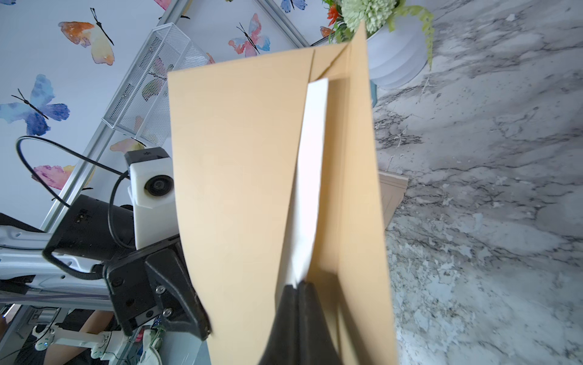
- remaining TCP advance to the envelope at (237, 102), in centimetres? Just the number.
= 4.1
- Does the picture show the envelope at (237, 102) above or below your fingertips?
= Above.
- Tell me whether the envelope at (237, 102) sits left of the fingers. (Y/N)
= Y.
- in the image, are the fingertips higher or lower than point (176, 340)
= Higher.
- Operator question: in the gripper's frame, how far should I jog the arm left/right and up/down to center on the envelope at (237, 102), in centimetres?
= left by 2.7; up by 7.6
